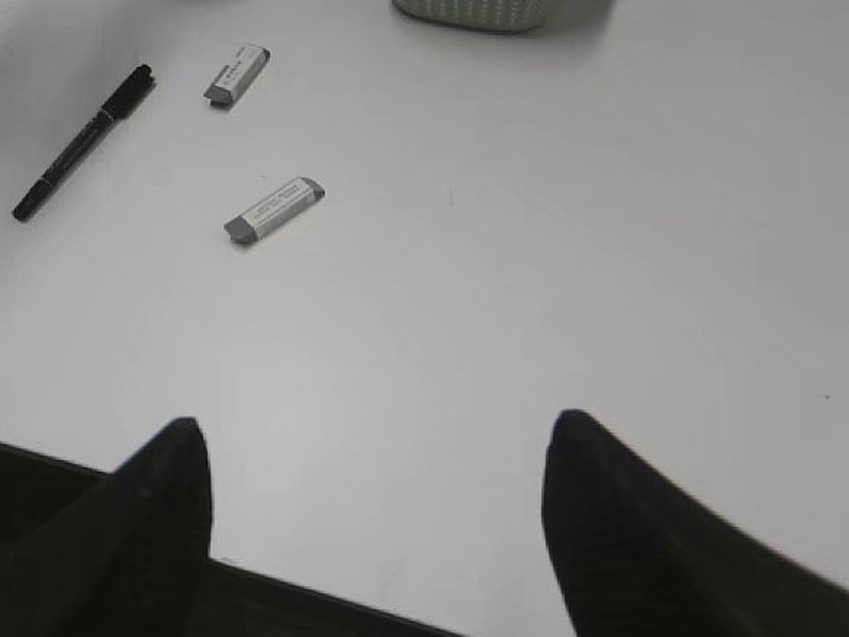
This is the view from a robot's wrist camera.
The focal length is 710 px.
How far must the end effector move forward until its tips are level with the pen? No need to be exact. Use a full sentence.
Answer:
Measured along the approach axis, the fingertips are short of the pen by 14 inches.
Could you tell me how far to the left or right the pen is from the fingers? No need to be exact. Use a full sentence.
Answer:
Measured left/right from the fingertips, the pen sits 7 inches left.
